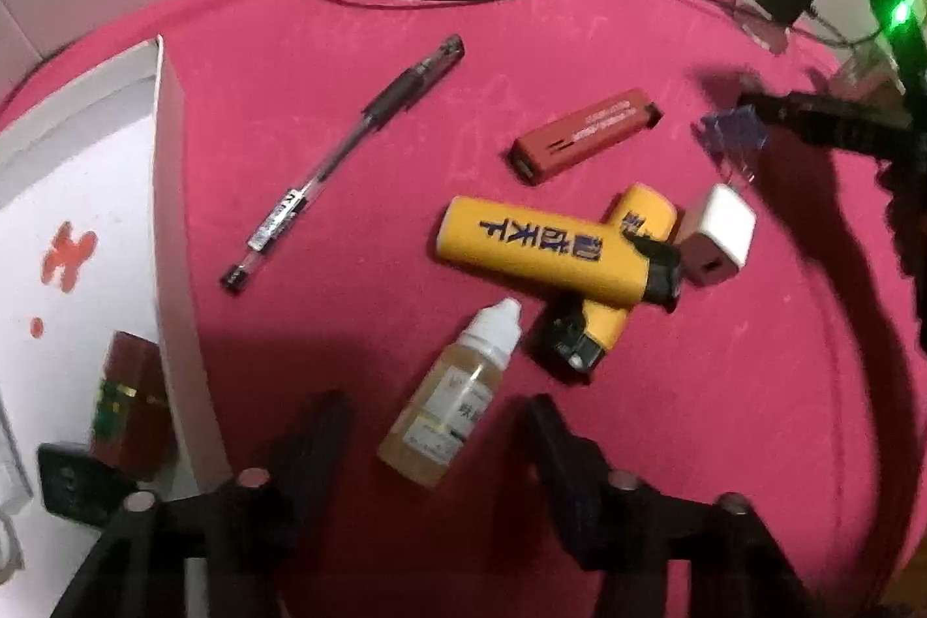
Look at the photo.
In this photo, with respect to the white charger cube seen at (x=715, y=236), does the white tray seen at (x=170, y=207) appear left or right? Left
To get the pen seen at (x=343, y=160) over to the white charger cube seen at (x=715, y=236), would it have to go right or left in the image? Right
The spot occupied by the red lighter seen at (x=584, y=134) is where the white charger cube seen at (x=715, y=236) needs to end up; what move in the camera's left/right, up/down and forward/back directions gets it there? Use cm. 4.2 cm left, 4.2 cm up and 2.2 cm forward
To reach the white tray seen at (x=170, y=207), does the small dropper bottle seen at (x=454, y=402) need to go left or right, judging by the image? Left
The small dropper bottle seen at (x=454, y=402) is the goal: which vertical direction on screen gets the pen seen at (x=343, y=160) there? Down
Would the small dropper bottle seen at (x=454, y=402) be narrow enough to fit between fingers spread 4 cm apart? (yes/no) Yes
